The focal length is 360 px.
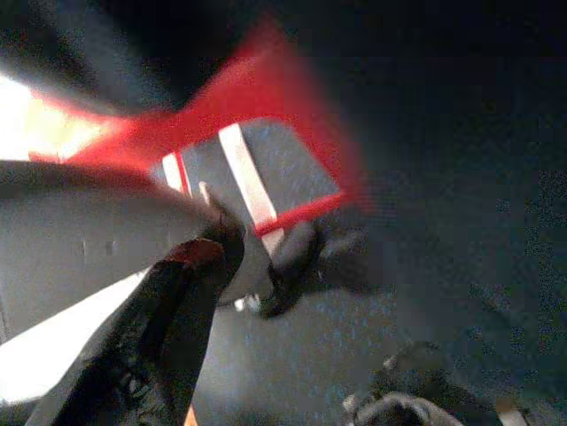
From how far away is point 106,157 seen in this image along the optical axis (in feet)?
1.098

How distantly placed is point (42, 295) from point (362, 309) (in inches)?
21.24

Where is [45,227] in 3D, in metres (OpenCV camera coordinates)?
(-0.114, 0.010, 0.172)

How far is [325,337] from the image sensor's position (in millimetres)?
644

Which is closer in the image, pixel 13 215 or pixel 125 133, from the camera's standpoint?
pixel 13 215

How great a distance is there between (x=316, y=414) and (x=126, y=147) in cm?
55.2

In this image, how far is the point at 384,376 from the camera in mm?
581

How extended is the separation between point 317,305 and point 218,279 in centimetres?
59.9

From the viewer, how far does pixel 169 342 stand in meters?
0.064

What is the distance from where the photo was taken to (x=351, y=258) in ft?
2.153

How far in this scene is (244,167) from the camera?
0.762 m

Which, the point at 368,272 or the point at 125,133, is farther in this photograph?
the point at 368,272

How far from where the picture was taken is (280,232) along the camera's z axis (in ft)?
2.268

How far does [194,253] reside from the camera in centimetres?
8.4

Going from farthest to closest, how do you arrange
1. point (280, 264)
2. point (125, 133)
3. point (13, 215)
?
1. point (280, 264)
2. point (125, 133)
3. point (13, 215)

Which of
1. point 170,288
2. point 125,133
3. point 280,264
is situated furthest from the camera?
point 280,264

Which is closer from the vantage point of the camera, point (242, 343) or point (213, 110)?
point (213, 110)

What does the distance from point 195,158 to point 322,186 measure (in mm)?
304

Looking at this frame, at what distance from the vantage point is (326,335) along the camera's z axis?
645mm

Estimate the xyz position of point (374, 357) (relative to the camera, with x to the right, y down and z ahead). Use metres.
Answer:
(0.155, 0.257, 0.613)

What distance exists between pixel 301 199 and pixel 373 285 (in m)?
0.212

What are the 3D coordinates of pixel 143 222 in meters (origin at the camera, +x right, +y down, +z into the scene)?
(-0.095, 0.010, 0.242)

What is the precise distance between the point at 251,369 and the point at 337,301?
21.2 centimetres
